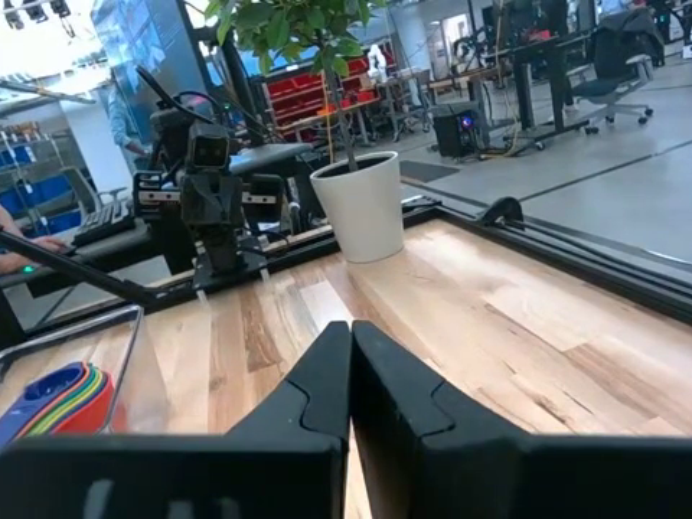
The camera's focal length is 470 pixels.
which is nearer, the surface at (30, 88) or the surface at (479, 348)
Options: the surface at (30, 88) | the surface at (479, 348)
the surface at (479, 348)
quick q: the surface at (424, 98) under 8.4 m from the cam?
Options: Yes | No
Yes
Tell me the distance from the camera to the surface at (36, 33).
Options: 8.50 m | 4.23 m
4.23 m
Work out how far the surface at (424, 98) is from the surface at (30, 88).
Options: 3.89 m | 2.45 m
3.89 m
